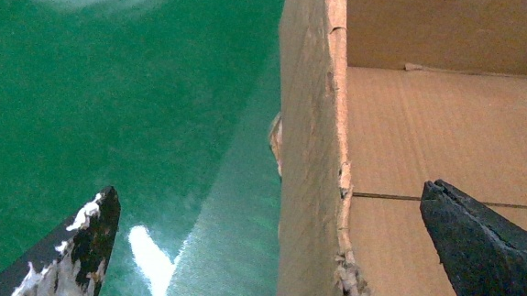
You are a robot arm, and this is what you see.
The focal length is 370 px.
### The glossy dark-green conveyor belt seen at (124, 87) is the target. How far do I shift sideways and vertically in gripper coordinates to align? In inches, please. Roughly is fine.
You'd move 5 in to the left and 4 in down.

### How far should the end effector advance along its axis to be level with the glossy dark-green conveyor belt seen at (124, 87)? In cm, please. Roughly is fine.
Around 27 cm forward.

